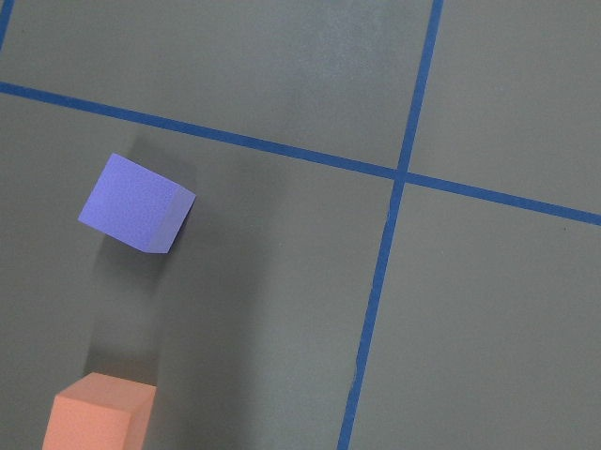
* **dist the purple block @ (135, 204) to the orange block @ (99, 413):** 164 millimeters
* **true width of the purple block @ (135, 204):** 78 millimeters
